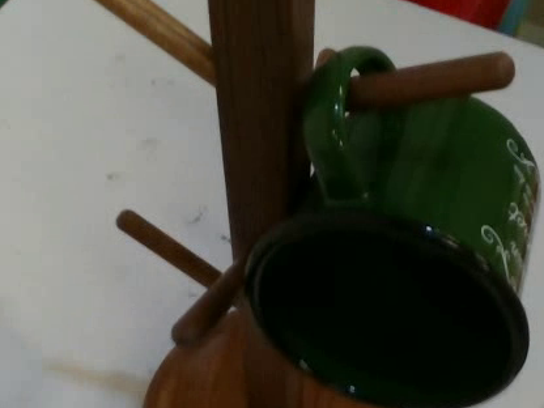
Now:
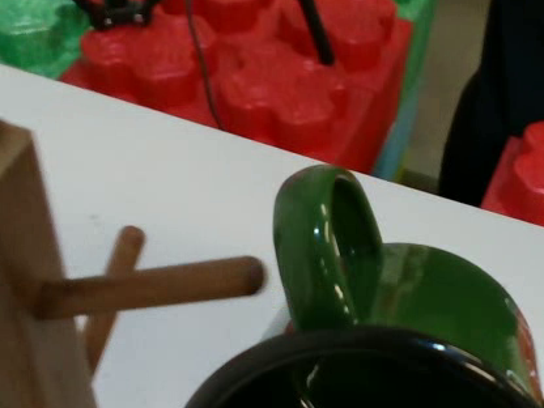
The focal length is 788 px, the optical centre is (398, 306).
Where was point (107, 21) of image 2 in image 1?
out of view
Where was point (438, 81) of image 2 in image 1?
out of view
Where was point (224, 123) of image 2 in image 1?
out of view
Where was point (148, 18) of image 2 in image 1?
out of view
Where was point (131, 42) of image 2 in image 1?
out of view
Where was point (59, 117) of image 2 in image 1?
out of view
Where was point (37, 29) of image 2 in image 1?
out of view
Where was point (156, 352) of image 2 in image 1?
hidden
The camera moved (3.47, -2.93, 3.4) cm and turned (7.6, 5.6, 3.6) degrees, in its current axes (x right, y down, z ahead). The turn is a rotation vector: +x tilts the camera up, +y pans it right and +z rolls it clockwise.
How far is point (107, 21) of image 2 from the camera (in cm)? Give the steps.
Same point in image 1: out of view, so can't triangulate
Estimated depth ≈ 82.6 cm
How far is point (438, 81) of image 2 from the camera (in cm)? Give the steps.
Same point in image 1: out of view, so can't triangulate
Estimated depth ≈ 172.7 cm
